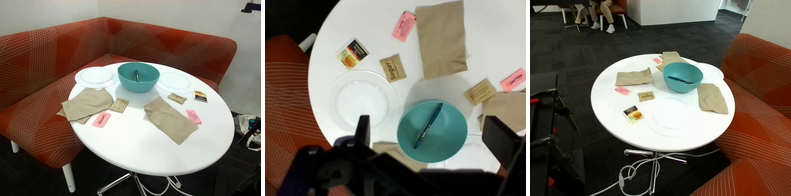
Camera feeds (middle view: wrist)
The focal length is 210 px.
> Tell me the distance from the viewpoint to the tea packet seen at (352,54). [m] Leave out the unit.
0.498
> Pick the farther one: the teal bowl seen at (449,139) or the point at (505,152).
teal bowl seen at (449,139)
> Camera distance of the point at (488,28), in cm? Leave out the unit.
48.6
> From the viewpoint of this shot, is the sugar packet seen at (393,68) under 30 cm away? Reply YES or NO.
NO
